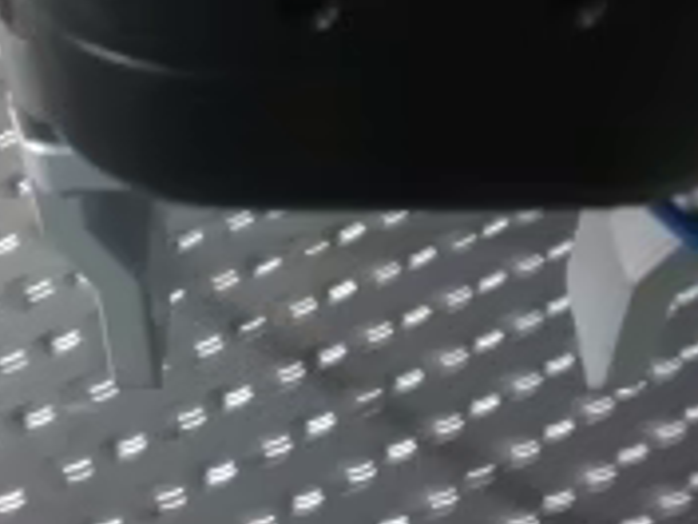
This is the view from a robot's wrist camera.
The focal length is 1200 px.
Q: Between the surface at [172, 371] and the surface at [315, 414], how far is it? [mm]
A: 34 mm
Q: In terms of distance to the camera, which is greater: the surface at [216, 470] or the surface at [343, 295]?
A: The surface at [343, 295]
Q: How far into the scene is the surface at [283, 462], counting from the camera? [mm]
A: 260 mm
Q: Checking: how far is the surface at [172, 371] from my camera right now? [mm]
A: 264 mm
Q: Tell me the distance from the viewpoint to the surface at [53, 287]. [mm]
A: 266 mm
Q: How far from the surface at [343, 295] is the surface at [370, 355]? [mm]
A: 19 mm
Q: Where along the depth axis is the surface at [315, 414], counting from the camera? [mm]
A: 272 mm
